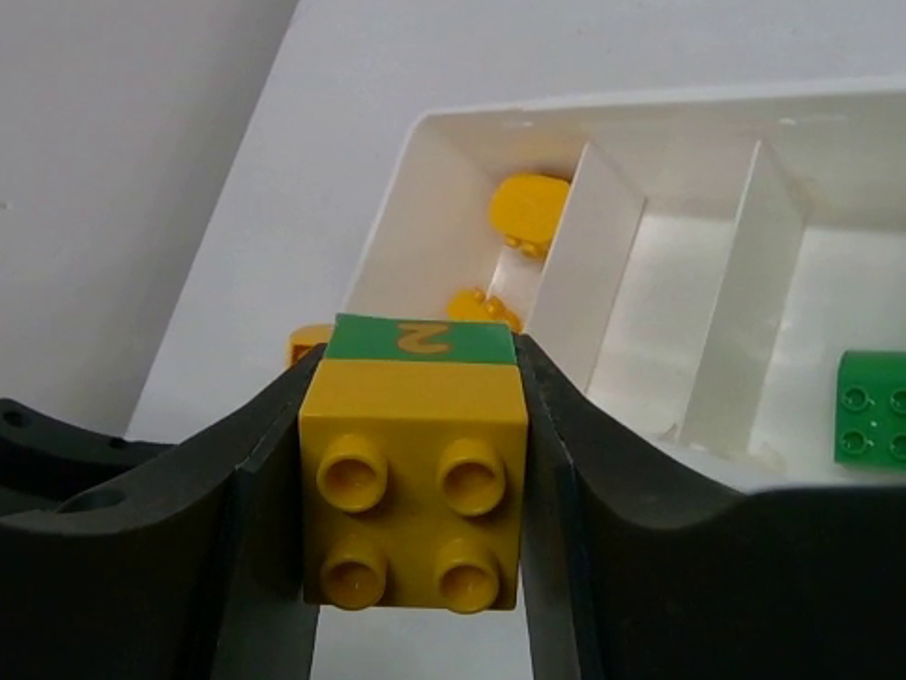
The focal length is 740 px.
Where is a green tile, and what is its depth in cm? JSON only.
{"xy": [412, 338], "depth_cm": 12.3}
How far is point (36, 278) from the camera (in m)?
0.719
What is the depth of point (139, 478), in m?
0.083
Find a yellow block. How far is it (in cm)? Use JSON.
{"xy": [414, 499], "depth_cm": 10.0}
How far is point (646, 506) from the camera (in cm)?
6.8
